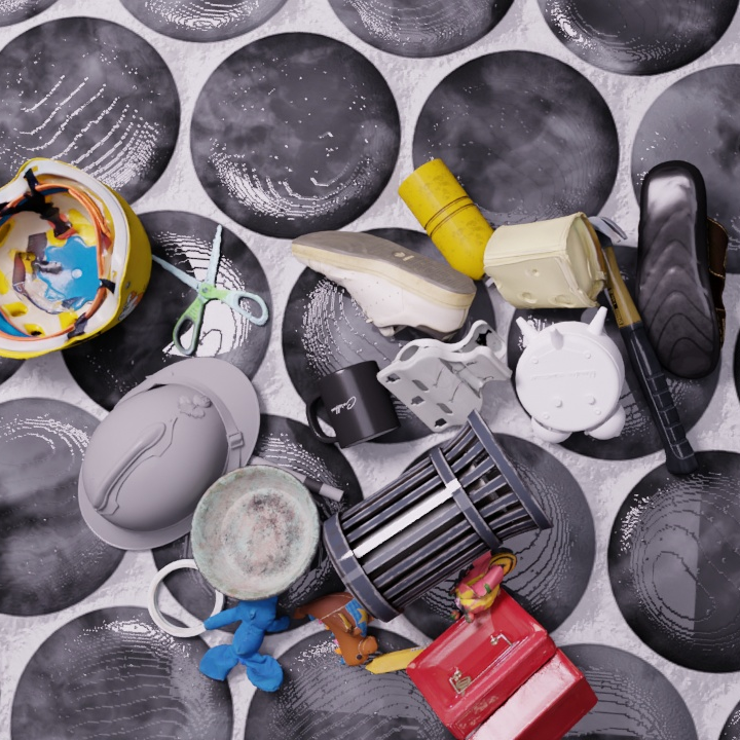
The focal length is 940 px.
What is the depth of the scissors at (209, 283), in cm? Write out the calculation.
Edge pixels: (216, 226), (264, 326)
Real size across the view ≈ 14.0 cm
Size in pixels = √((264 - 216)² + (326 - 226)²) = 111 px
Depth = focal length × real size / size in pixels = 940 × 14.0 / 111 = 118.6 cm
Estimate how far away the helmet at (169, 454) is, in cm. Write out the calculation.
Edge pixels: (238, 368), (94, 534)
Real size across the view ≈ 26.0 cm
Size in pixels = √((238 - 94)² + (534 - 368)²) = 220 px
Depth = focal length × real size / size in pixels = 940 × 26.0 / 220 = 111.1 cm
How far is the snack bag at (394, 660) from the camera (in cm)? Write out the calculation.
Edge pixels: (365, 665), (420, 653)
Real size across the view ≈ 6.9 cm
Size in pixels = √((420 - 365)² + (665 - 653)²) = 56 px
Depth = focal length × real size / size in pixels = 940 × 6.9 / 56 = 115.8 cm
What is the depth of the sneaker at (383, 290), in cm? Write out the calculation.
Edge pixels: (291, 251), (466, 318)
Real size across the view ≈ 23.1 cm
Size in pixels = √((466 - 291)² + (318 - 251)²) = 187 px
Depth = focal length × real size / size in pixels = 940 × 23.1 / 187 = 116.1 cm
